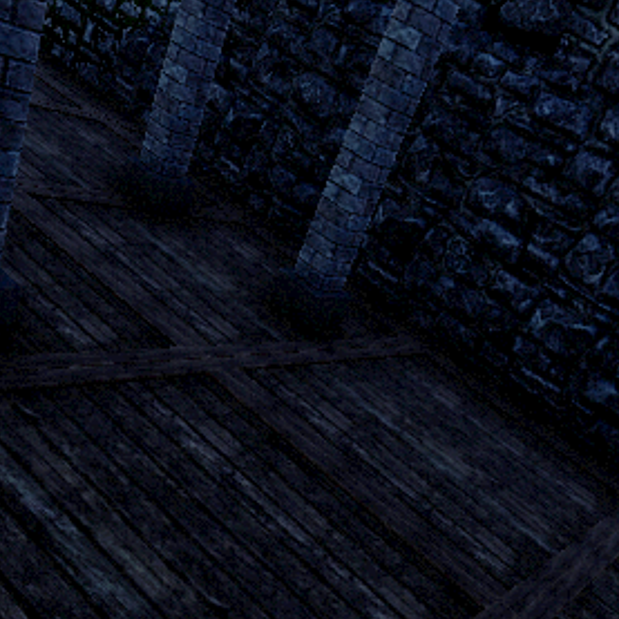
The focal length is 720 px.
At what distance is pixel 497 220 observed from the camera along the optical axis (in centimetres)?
796

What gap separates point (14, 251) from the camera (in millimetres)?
6170

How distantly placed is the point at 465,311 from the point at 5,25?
5.23m

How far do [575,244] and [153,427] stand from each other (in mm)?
4881

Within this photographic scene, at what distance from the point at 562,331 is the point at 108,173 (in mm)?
5442

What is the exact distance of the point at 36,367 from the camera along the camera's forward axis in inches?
183

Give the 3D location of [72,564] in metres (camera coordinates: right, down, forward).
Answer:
(-1.06, 1.17, 3.27)

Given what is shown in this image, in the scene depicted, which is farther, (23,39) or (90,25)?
(90,25)

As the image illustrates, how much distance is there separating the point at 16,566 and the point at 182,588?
702mm

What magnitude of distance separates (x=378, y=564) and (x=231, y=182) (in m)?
7.34

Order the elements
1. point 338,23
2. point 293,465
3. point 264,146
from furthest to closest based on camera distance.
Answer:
1. point 264,146
2. point 338,23
3. point 293,465

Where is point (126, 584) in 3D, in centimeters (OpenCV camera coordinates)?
(-83, 127, 325)

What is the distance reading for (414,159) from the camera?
28.4 feet

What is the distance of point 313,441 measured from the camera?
5037 millimetres

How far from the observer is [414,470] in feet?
17.3

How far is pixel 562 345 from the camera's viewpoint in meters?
7.36

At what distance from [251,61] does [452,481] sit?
7318 millimetres

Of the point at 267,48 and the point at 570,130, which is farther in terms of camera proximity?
the point at 267,48

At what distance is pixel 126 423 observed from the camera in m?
4.49

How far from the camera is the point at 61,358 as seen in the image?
4.85 meters

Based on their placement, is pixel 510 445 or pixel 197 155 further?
pixel 197 155

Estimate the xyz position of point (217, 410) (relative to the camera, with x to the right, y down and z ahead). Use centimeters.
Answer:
(-61, 72, 503)

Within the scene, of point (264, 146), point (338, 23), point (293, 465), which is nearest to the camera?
point (293, 465)
